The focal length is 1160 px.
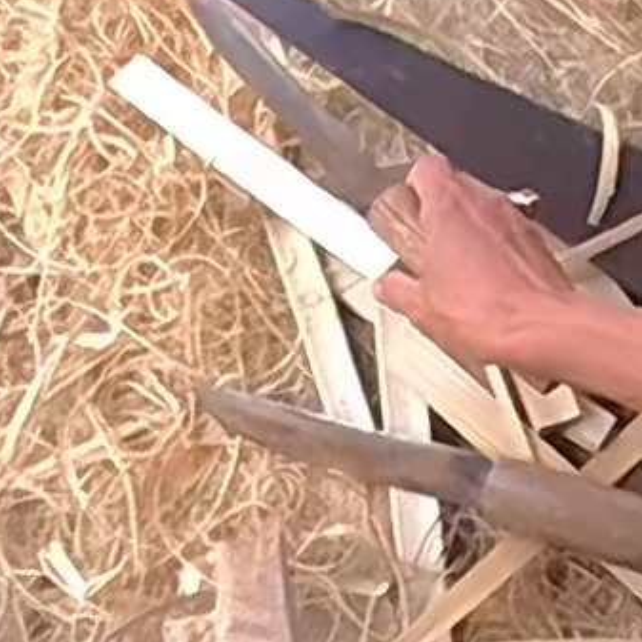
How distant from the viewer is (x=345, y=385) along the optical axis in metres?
0.690

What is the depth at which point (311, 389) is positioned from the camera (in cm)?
70.6

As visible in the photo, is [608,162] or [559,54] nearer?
[608,162]

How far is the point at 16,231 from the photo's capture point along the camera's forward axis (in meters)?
0.738

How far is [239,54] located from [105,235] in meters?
0.151

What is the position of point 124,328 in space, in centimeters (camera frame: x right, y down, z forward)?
(-11.7, 0.4, 71.0)

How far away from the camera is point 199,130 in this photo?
733 millimetres

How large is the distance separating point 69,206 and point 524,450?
1.044ft

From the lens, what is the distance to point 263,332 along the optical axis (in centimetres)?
71.0

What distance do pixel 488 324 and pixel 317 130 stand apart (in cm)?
17.6

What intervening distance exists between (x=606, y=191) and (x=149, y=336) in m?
0.287

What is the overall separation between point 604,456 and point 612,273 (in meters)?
0.111

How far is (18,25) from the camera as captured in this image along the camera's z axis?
31.08 inches

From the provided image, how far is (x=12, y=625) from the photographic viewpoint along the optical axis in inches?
26.65

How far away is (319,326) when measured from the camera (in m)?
0.704

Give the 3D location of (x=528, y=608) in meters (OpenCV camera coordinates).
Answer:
(0.114, 0.158, 0.635)

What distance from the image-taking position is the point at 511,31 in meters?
0.763

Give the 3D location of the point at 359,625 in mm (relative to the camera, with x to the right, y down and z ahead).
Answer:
(22, 171, 655)

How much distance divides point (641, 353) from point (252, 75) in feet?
0.956
